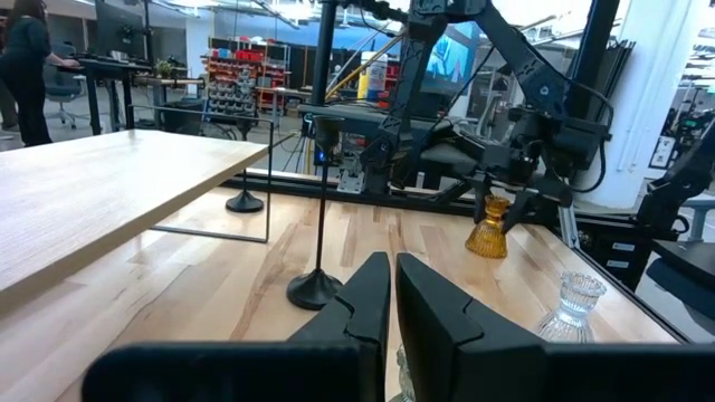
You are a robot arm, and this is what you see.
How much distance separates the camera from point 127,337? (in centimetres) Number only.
33.6

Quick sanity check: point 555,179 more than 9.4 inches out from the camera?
yes

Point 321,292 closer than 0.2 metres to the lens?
no

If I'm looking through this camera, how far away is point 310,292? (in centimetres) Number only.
41.2

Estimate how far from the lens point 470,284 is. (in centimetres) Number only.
48.1

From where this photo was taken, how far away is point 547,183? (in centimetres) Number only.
57.3

